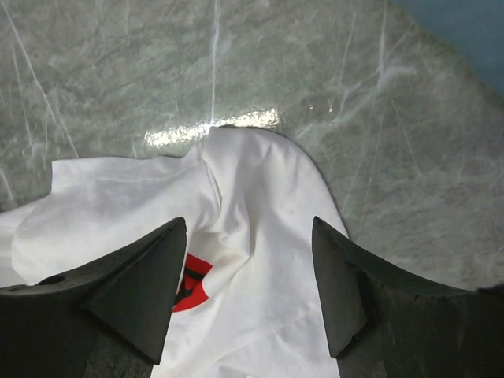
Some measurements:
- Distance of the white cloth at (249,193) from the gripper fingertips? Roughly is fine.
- The gap between the jaw tips and the white cloth at (249,193) is about 0.10 metres.
